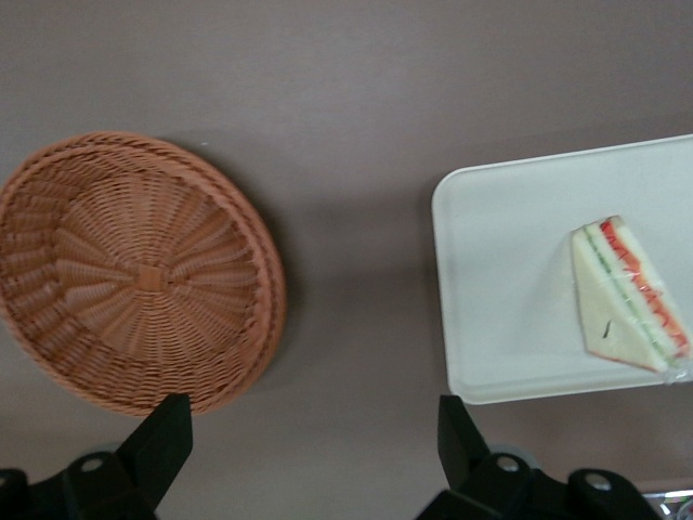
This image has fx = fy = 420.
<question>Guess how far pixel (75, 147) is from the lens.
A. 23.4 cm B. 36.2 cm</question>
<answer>B</answer>
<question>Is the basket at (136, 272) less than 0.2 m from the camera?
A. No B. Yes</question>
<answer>A</answer>
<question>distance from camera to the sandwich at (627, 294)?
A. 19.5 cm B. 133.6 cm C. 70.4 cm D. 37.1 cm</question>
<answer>D</answer>
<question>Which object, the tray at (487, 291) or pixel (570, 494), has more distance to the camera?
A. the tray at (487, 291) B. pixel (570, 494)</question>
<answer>A</answer>
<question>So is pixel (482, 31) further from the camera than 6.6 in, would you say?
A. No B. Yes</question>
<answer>B</answer>
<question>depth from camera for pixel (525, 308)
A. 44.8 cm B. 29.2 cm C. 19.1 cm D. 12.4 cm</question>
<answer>A</answer>
